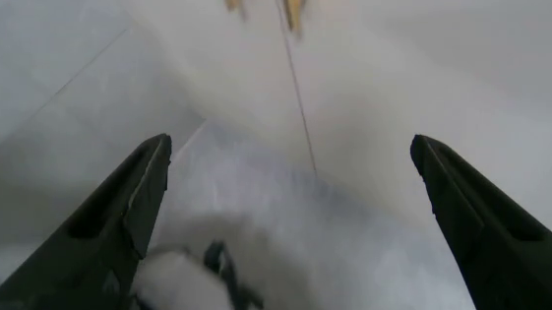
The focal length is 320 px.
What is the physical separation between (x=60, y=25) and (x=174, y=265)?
47.5 cm

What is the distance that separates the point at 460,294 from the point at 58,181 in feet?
2.886

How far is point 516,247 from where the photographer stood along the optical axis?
7.6 cm

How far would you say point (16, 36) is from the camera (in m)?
0.525

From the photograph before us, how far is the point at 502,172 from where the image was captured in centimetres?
31.6

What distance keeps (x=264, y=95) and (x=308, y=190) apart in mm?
363

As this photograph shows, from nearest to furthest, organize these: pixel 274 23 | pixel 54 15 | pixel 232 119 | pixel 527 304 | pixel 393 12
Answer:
1. pixel 527 304
2. pixel 393 12
3. pixel 274 23
4. pixel 54 15
5. pixel 232 119

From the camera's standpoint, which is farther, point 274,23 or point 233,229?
point 233,229

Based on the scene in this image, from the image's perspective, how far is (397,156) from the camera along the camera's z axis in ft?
1.363

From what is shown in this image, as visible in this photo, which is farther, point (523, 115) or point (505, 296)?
point (523, 115)

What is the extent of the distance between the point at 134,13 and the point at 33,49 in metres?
0.184

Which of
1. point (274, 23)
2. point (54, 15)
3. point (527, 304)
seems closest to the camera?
point (527, 304)

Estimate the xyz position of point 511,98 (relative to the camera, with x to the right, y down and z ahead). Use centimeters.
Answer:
(17.7, -4.2, 24.3)

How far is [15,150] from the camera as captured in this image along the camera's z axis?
612 mm

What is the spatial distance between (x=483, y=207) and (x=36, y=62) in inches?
27.71

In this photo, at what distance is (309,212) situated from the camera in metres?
0.792

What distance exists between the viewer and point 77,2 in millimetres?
569

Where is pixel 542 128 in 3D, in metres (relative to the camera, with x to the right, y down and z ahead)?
(0.203, -0.020, 0.248)

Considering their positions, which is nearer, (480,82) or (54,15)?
(480,82)

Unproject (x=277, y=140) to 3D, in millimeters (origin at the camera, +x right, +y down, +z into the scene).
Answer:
(5, -30, 660)

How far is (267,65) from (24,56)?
0.444 meters

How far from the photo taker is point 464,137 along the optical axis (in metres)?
0.308

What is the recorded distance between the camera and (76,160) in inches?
28.26
